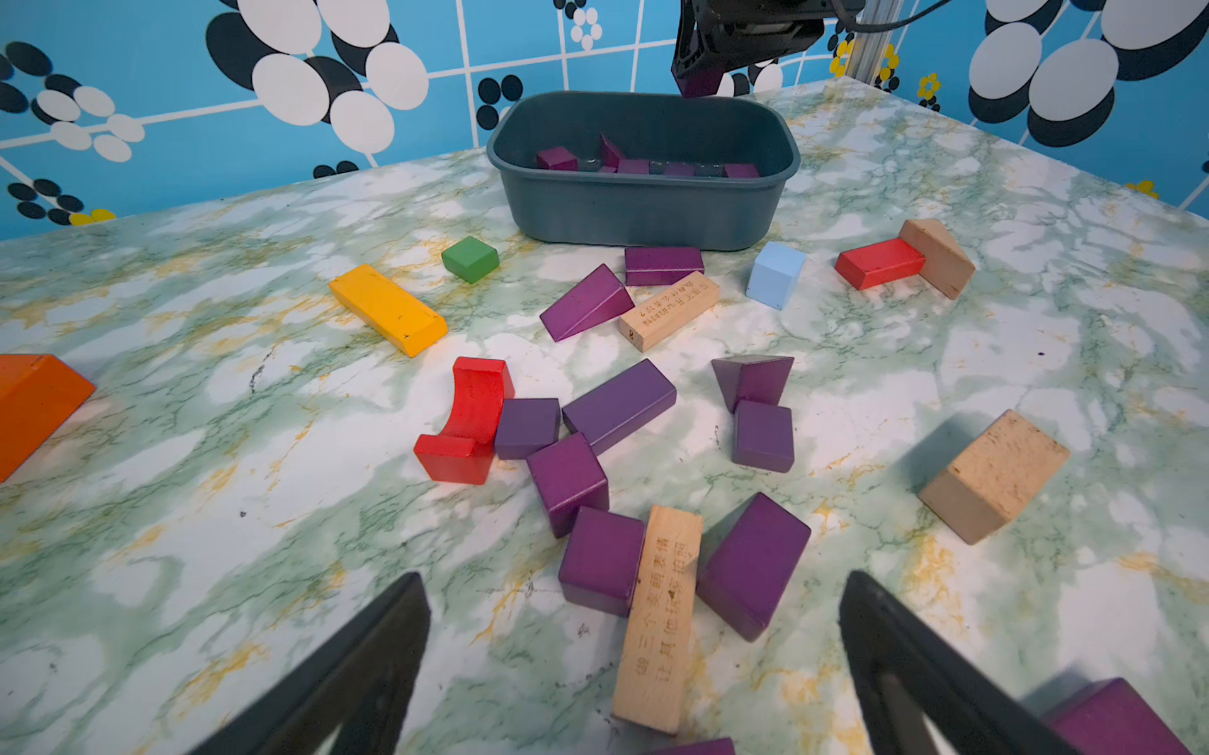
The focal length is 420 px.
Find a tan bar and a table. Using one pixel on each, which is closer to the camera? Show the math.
Tan bar: pixel (660, 620), depth ≈ 17.0 cm
Table: pixel (197, 523), depth ≈ 20.5 cm
Comparison: 17.0 < 20.5
Closer to the camera: tan bar
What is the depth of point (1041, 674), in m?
0.171
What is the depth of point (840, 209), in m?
0.406
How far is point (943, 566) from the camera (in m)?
0.198
